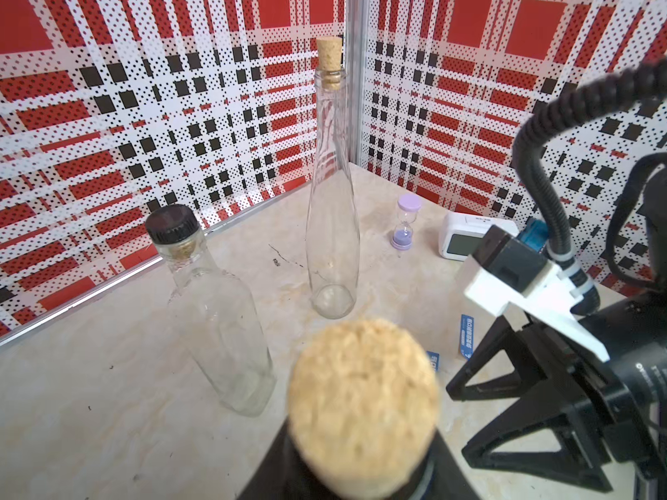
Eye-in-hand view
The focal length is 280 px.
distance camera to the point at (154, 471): 323 millimeters.
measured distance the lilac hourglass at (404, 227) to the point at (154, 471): 473 millimeters.
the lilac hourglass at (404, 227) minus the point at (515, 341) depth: 318 millimeters.
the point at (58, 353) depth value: 421 millimeters.
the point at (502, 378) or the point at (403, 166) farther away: The point at (403, 166).
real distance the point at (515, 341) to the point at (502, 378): 38 millimeters.
